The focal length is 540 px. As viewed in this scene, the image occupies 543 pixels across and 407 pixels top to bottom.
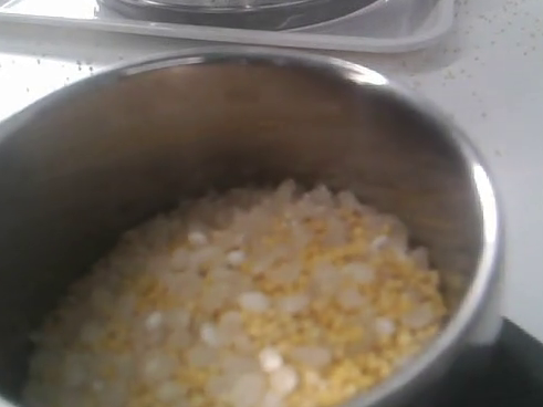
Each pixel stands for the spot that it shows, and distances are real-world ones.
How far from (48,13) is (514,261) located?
257 millimetres

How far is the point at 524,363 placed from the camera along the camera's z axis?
0.089 metres

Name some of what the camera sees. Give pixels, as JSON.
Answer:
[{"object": "grains", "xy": [259, 322]}]

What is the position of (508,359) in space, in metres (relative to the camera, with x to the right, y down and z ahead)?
(0.038, 0.025, 0.090)

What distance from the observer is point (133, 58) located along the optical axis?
0.256m

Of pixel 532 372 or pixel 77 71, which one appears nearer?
pixel 532 372

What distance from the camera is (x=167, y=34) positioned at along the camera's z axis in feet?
0.896

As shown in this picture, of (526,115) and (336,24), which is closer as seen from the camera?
(526,115)

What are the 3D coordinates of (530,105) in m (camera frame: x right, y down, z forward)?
(0.098, -0.037, 0.211)

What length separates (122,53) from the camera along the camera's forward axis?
0.259 m

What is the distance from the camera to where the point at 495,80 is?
227 millimetres

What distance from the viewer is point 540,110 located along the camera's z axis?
20.9cm

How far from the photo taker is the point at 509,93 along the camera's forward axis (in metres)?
0.218

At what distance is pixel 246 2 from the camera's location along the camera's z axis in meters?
0.277

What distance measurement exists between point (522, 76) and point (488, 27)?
0.049 m

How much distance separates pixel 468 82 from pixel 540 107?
0.030 m

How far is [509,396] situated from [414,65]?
179 millimetres

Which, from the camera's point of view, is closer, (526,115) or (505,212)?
(505,212)
